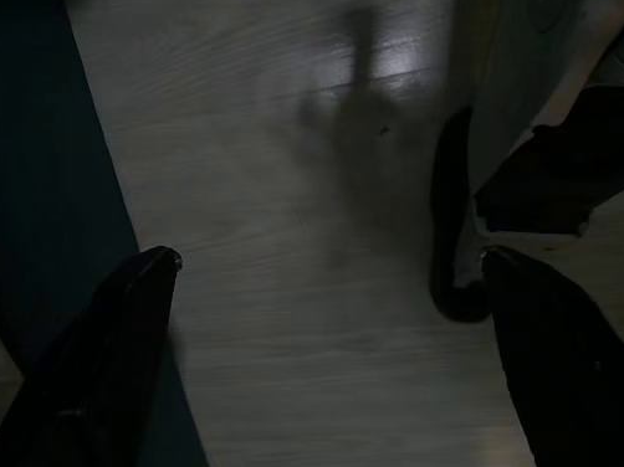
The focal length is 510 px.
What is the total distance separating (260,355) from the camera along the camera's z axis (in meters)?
0.610

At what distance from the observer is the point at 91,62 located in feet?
1.723

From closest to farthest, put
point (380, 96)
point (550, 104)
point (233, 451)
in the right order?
point (550, 104), point (380, 96), point (233, 451)

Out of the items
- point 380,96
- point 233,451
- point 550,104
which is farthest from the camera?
point 233,451

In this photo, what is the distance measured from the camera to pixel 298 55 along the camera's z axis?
486 mm

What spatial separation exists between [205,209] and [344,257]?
0.161 meters

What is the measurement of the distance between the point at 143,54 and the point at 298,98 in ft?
0.557

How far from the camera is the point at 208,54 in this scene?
49.9 cm

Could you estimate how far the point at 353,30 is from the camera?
472mm

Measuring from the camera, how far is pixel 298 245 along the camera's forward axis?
0.554 meters

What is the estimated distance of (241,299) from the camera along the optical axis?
0.589 m

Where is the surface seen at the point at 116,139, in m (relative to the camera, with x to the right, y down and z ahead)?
(-0.216, -0.103, 0.547)

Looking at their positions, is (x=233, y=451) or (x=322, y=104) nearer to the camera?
(x=322, y=104)

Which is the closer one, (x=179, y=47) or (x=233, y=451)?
(x=179, y=47)

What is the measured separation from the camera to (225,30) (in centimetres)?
48.9

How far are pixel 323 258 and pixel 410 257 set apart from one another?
9.2 cm

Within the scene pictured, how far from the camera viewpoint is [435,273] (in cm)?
53.5

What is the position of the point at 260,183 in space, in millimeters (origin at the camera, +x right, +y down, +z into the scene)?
(-55, -54, 536)

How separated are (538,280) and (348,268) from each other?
0.464 meters

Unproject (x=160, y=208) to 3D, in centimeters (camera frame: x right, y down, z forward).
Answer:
(-17.0, -2.9, 56.5)

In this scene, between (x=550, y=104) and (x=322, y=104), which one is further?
(x=322, y=104)

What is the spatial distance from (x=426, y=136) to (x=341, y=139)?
0.275 feet

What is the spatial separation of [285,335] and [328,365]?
6.1 cm
